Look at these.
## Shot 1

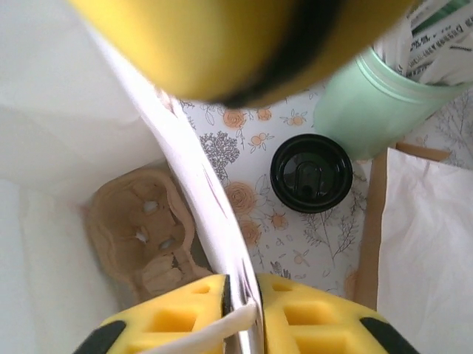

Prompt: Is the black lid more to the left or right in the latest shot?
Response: Right.

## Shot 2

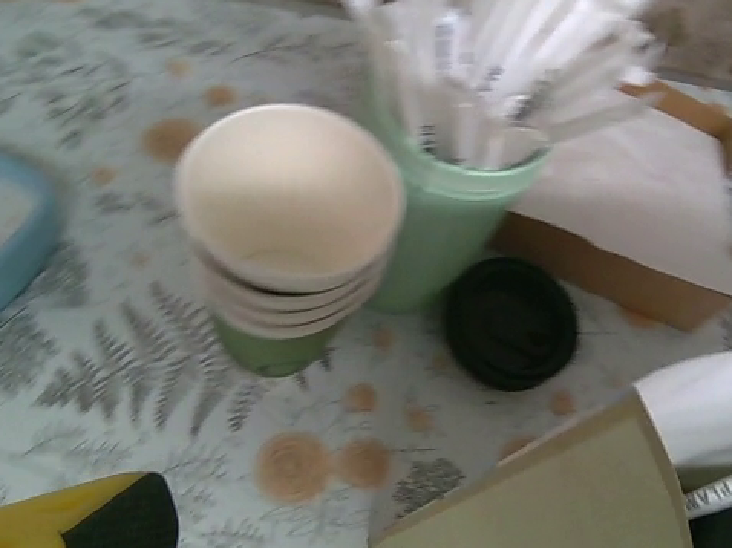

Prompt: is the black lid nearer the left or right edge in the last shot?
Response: Right.

